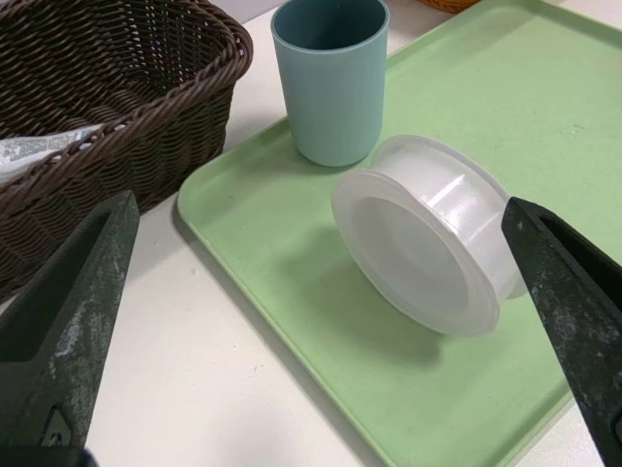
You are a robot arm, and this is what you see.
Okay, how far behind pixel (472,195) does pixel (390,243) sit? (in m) 0.056 m
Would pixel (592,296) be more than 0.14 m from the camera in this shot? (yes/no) no
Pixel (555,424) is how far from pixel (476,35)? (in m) 0.336 m
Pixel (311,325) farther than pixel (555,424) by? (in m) 0.040 m
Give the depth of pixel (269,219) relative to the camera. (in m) 0.340 m
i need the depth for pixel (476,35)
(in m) 0.445 m
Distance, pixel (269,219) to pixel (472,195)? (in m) 0.159 m
